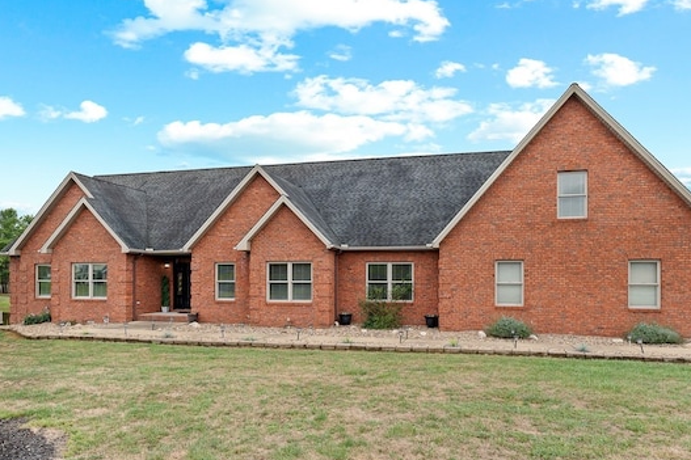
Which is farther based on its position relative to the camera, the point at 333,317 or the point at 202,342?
the point at 333,317

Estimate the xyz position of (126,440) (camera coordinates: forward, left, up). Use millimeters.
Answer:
(7583, 3198, -3087)

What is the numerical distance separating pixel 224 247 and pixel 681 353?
16847 mm

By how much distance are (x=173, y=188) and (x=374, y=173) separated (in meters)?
11.3

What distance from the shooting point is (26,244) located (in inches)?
997

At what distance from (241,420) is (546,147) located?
1460 cm

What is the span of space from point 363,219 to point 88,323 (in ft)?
42.9

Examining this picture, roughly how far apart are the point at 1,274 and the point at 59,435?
67.5 metres

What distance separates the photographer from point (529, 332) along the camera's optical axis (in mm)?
17383

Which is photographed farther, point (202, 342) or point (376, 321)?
point (376, 321)

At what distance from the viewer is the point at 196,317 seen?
22518 mm

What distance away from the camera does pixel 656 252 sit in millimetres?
17262

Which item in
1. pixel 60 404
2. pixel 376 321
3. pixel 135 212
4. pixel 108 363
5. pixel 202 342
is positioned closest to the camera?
pixel 60 404

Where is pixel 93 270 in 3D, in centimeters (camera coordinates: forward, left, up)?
(2358, 1139, -185)

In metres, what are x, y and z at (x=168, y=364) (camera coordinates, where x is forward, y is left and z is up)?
(13.47, 4.59, -3.51)

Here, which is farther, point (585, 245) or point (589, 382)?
point (585, 245)

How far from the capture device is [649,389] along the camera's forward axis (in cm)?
1032

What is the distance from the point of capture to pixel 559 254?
1815 centimetres

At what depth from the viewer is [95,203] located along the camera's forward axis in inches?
931

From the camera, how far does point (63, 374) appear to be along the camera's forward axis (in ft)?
41.1

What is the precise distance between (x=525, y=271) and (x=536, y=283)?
0.58 m

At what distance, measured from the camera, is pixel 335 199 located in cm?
2411

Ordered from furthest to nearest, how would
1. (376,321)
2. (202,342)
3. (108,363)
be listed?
(376,321)
(202,342)
(108,363)
